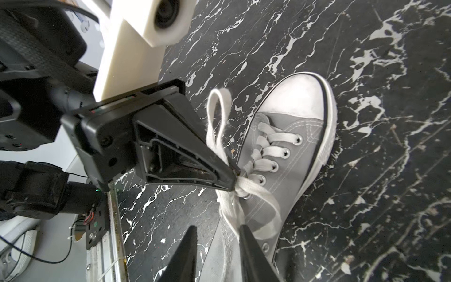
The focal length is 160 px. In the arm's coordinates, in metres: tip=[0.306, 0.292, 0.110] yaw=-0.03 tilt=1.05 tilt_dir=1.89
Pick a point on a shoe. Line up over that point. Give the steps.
Shoe: pixel (284, 153)
Going straight down, the gripper lands at: (256, 234)
Gap right in the picture: about 0.034 m
Gap up in the picture: about 0.061 m
Picture right, in the arm's axes = (cos(yaw), sin(yaw)) = (cos(-0.03), sin(-0.03)) = (1.000, -0.030)
Picture up, in the arm's axes = (-sin(yaw), cos(yaw)) = (0.030, 1.000)
Move = gap right * picture right + gap up * picture up = 0.034 * (1.000, -0.030) + 0.061 * (0.030, 1.000) = (0.036, 0.060) m
Goal = tip + move = (0.306, 0.292) + (0.036, 0.060) = (0.342, 0.352) m
Length of the move = sqrt(0.036^2 + 0.060^2) = 0.070 m
Lined up before the move (within 0.02 m)? 0.070 >= 0.02, so no
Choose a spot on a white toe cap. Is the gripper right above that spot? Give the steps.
White toe cap: pixel (295, 98)
Going straight down, the gripper lands at: (256, 234)
Gap right in the picture: about 0.054 m
Gap up in the picture: about 0.114 m
Picture right, in the arm's axes = (cos(yaw), sin(yaw)) = (cos(-0.03), sin(-0.03)) = (1.000, -0.030)
Picture up, in the arm's axes = (-sin(yaw), cos(yaw)) = (0.030, 1.000)
Move = gap right * picture right + gap up * picture up = 0.054 * (1.000, -0.030) + 0.114 * (0.030, 1.000) = (0.057, 0.112) m
Goal = tip + move = (0.306, 0.292) + (0.057, 0.112) = (0.363, 0.404) m
Length of the move = sqrt(0.057^2 + 0.112^2) = 0.126 m
Lined up (within 0.02 m)? 0.126 >= 0.02, so no
